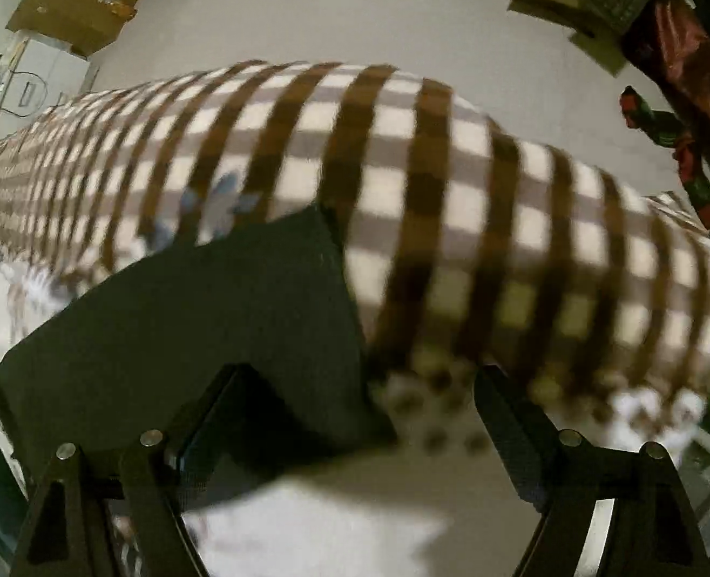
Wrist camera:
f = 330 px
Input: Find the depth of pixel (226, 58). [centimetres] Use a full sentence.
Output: Pixel (226, 58) appears at a camera distance of 57.7 cm.
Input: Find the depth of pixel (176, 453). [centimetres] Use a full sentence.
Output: Pixel (176, 453) appears at a camera distance of 6.4 cm.
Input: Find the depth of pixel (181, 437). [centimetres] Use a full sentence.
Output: Pixel (181, 437) appears at a camera distance of 6.9 cm.
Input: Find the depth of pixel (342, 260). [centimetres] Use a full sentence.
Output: Pixel (342, 260) appears at a camera distance of 11.5 cm.
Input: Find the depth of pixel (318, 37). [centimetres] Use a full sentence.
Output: Pixel (318, 37) appears at a camera distance of 51.0 cm.
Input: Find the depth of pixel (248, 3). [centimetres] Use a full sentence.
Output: Pixel (248, 3) appears at a camera distance of 55.1 cm.
